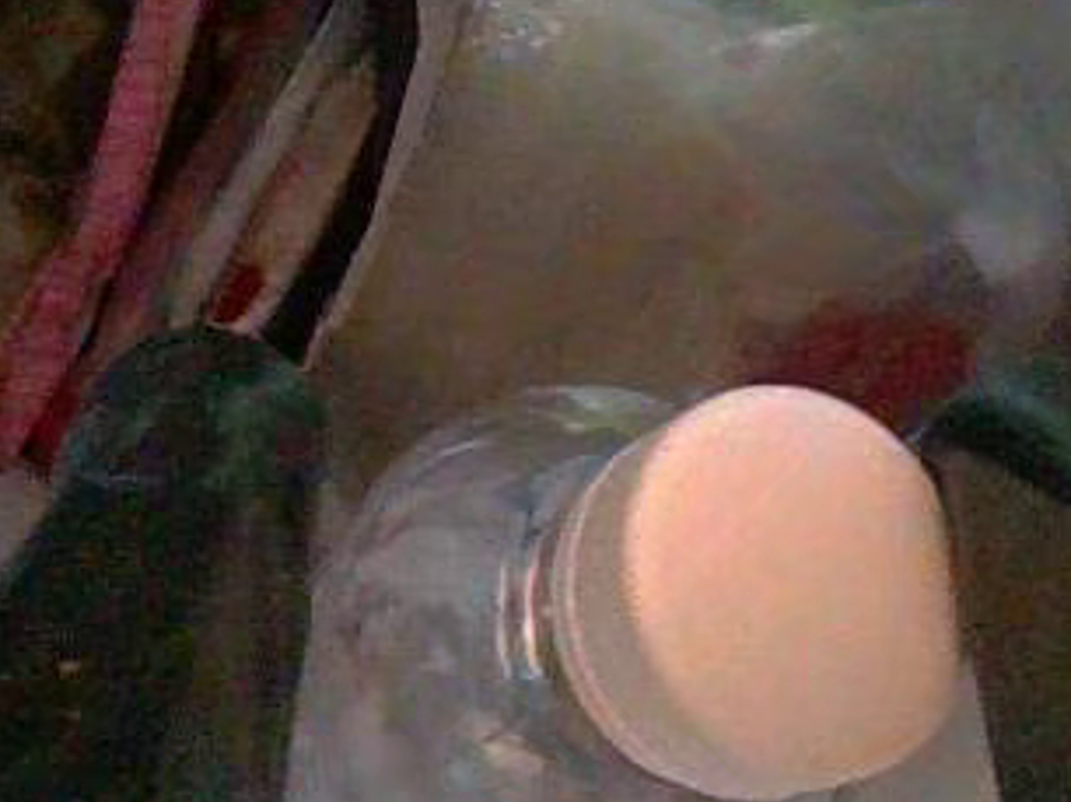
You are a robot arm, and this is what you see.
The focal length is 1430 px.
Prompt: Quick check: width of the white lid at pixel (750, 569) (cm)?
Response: 2.8 centimeters.

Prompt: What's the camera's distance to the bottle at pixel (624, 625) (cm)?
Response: 9.7 centimeters.

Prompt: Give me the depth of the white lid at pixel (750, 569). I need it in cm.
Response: 9.7 centimeters.

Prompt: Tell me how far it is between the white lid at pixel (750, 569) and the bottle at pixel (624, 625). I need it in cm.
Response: 0.9 centimeters.

